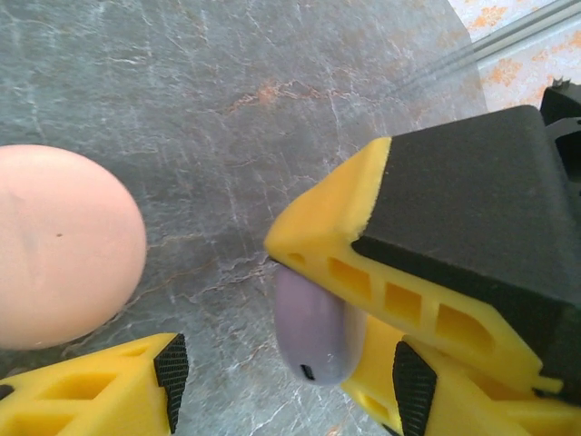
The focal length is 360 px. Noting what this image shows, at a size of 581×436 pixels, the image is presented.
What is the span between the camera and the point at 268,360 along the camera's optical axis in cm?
14.7

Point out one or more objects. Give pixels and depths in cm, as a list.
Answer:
- pink case [64, 245]: 8.4 cm

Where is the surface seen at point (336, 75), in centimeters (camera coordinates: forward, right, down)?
(24.2, 3.4, -9.7)

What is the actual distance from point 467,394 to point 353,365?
0.132ft

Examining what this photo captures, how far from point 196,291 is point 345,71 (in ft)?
0.641

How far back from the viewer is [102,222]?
0.091 m

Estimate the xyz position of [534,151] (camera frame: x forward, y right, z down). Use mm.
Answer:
(68, 48, -13)

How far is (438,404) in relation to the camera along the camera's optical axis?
6.9cm

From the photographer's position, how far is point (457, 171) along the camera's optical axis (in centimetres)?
7.0

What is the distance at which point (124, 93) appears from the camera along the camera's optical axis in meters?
0.125

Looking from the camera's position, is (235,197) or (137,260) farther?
(235,197)

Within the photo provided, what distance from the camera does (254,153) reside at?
16.7cm

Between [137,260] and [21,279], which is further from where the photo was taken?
[137,260]

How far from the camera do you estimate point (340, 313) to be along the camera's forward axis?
0.088 m

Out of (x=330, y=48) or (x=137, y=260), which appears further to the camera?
(x=330, y=48)

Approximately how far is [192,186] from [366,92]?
184 mm

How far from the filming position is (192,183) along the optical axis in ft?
0.452

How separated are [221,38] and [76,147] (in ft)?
0.300
